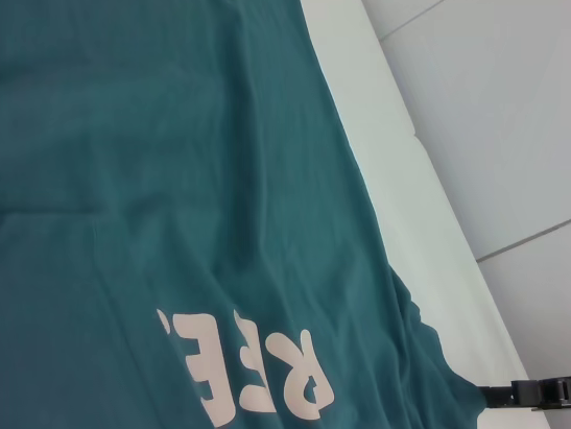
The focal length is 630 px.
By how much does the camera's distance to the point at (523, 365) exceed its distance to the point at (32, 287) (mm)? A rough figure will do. 623 mm.
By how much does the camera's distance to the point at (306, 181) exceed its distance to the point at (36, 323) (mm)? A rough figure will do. 270 mm.
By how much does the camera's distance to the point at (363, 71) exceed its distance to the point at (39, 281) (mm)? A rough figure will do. 593 mm.
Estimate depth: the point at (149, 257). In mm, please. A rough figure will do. 311 mm.
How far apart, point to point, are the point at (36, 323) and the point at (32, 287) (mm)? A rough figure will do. 14 mm.
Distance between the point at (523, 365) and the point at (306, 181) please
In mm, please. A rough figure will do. 526 mm.
